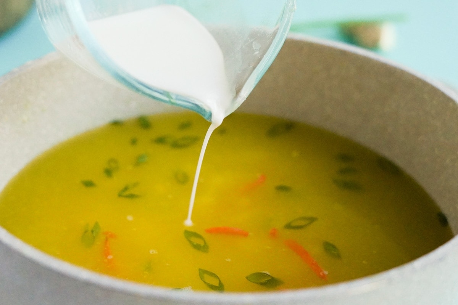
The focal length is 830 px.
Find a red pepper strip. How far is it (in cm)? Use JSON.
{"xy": [306, 258], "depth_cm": 41.4}
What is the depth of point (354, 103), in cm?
49.9
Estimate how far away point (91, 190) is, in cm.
45.6
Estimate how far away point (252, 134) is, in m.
0.510
